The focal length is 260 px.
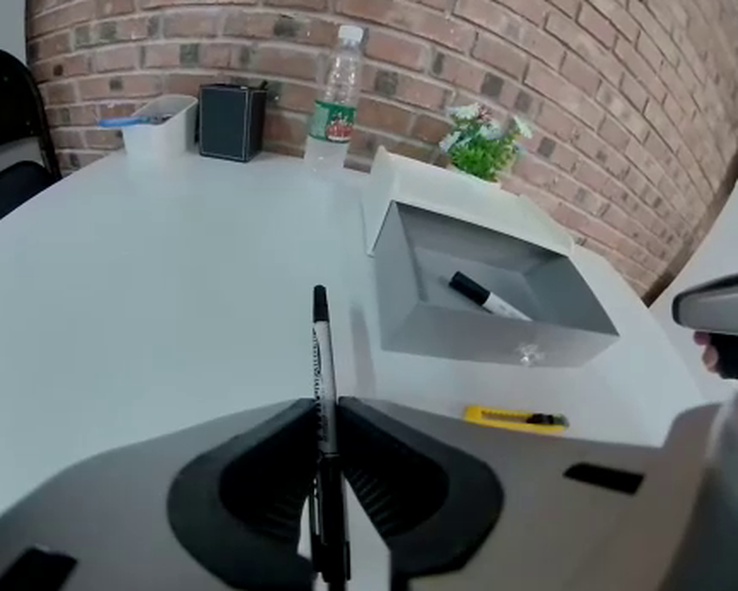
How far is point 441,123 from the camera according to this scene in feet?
1.407

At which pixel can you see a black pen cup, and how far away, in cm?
[228, 120], 30.4 cm

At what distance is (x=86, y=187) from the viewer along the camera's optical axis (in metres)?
0.197

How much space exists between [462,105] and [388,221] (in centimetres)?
36.9

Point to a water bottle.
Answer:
[335,99]

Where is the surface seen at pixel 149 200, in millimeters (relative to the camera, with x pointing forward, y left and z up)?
(221, 254, 108)

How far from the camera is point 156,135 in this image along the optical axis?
0.860 ft

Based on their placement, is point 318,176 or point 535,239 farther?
point 318,176

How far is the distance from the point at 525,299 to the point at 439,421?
0.884ft

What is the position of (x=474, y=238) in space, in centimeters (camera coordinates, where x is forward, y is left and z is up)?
(28.4, -12.0, 6.2)

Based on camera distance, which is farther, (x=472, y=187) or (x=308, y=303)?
(x=472, y=187)

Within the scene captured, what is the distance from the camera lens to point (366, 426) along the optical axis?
8.7cm

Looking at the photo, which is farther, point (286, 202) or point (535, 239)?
point (286, 202)

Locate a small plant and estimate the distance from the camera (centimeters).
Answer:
(484, 142), 35.4 centimeters

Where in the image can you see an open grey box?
[421, 287]

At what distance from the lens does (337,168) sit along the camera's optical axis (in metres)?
0.383

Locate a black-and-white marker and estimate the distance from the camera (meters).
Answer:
(489, 296), 0.246 meters

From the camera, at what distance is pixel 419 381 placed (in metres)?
0.184

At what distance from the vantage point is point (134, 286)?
0.489 ft

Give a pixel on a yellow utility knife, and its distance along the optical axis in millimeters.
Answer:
[516, 421], 175 millimeters

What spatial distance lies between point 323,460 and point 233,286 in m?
0.146

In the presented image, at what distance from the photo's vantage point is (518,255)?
12.08 inches

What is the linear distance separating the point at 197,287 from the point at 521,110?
62.0cm
